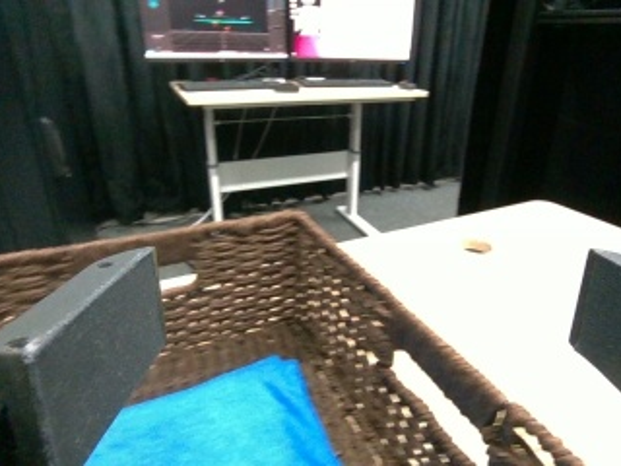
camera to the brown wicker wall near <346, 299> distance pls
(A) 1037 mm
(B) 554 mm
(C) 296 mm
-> (C) 296 mm
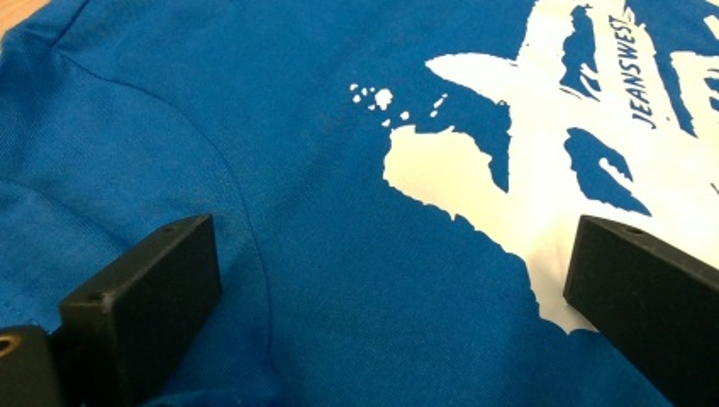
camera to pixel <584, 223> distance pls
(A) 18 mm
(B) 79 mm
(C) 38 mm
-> (B) 79 mm
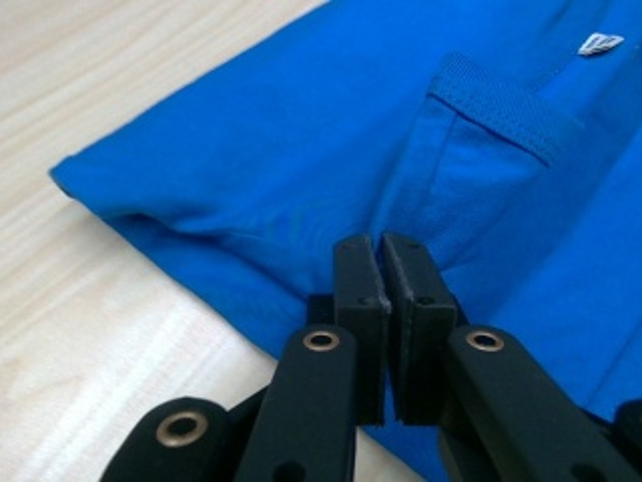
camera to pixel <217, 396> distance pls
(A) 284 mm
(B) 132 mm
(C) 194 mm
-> (B) 132 mm
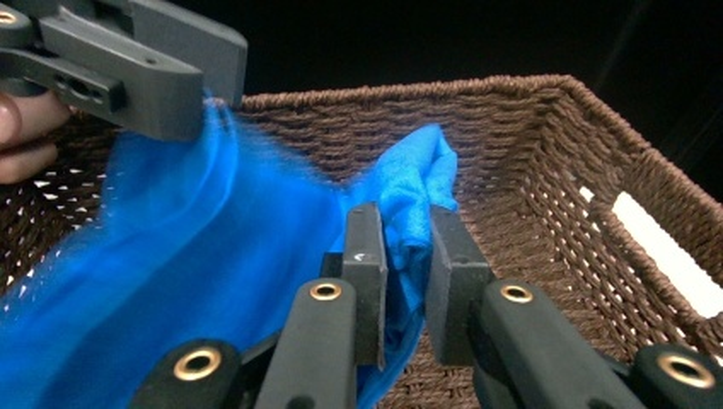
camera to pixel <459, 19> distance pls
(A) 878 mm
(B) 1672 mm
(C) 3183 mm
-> (A) 878 mm
